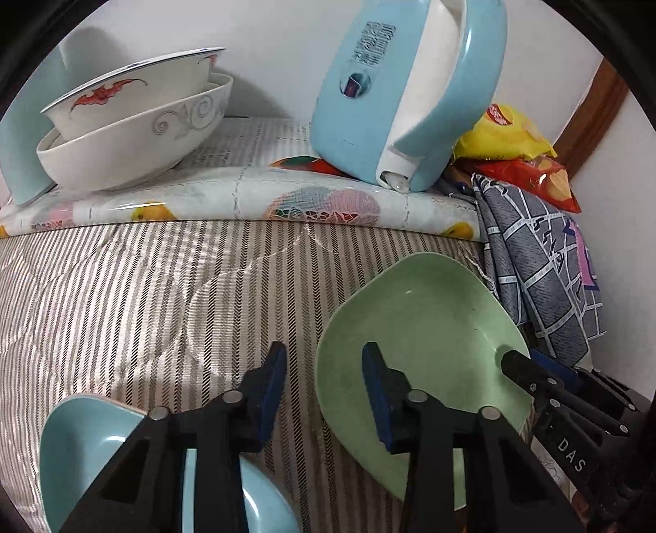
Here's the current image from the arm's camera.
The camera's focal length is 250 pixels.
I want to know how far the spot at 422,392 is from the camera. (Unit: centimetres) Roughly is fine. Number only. 8
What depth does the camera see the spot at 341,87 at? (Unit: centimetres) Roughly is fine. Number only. 16
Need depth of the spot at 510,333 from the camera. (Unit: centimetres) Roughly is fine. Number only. 14
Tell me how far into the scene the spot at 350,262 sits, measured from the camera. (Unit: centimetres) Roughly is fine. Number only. 17
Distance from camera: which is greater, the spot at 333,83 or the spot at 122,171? spot at 333,83
